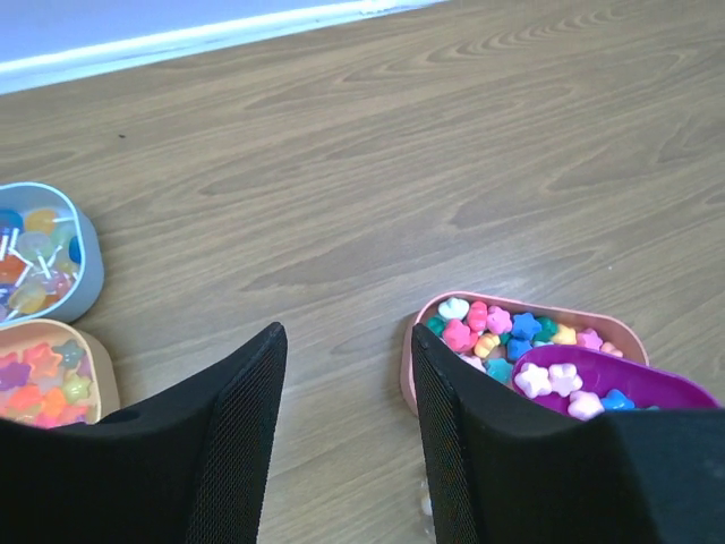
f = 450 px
How should I move, left or right, to get my gripper in line with the pink tray at (x=610, y=328)?
right
State whether the magenta scoop appears left or right of the gripper.
right
How far forward is the pink tray at (x=610, y=328), measured from the fingertips along where the gripper points (cm)? Digits only.
11.6
Distance from the jaw tips to the magenta scoop along the approach axis (cm)? Digits only.
4.7
